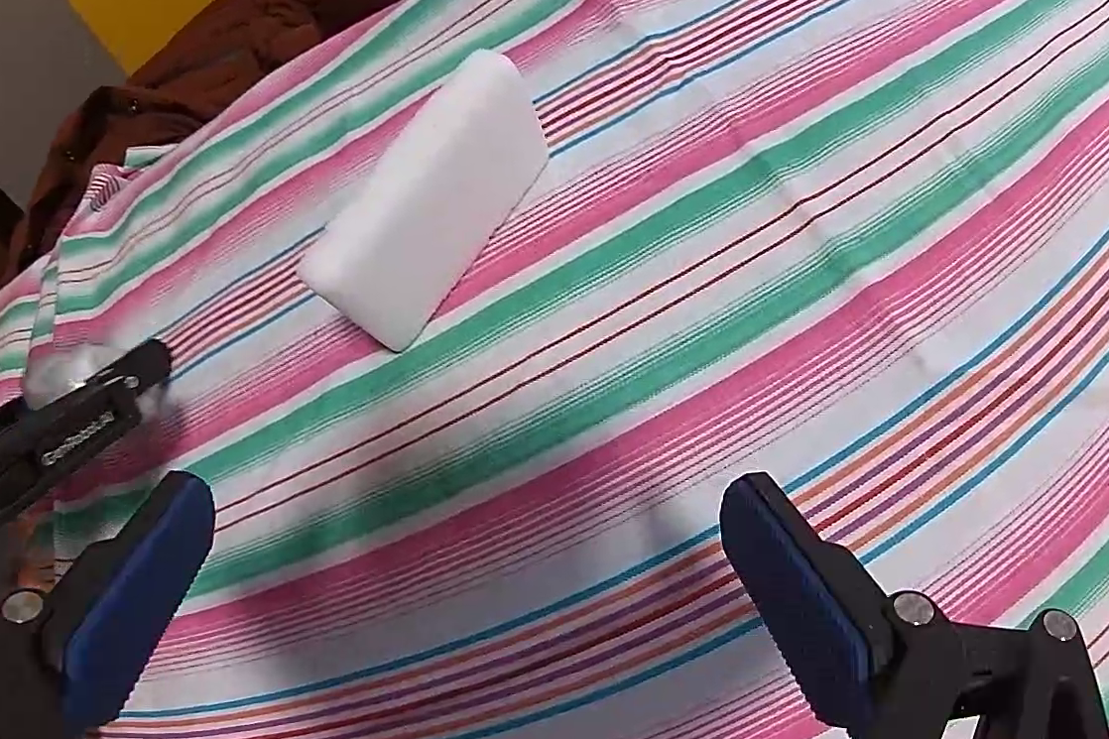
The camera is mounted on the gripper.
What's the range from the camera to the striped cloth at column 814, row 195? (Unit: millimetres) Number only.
183
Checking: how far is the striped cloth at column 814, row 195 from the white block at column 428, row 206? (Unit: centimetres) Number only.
13.1
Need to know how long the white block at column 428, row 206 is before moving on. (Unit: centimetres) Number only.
9.8
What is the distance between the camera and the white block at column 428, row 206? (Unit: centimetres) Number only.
19.0
